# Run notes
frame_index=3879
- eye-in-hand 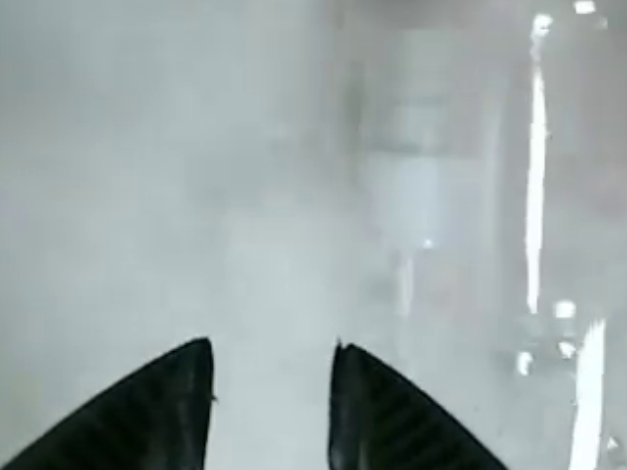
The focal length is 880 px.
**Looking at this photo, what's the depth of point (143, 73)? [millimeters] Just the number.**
172

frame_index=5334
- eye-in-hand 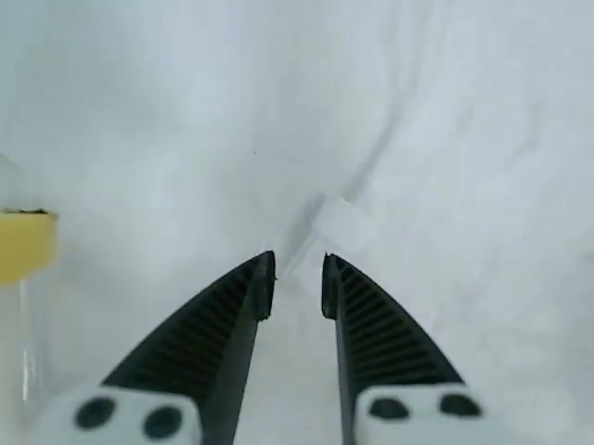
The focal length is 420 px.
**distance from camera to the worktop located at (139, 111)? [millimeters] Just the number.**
226

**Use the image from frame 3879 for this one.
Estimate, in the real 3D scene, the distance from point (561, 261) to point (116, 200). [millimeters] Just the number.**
94

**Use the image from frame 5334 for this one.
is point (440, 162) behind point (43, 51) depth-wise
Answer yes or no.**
No

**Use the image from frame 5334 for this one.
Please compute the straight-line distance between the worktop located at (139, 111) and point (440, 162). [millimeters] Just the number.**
158

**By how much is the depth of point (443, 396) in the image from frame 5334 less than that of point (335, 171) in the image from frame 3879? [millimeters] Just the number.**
102

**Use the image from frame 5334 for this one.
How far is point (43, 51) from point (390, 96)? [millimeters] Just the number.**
213

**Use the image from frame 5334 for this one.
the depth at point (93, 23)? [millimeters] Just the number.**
251

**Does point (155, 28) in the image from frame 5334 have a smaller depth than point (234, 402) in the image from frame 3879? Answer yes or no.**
No

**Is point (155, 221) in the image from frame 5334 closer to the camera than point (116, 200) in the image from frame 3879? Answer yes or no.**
No

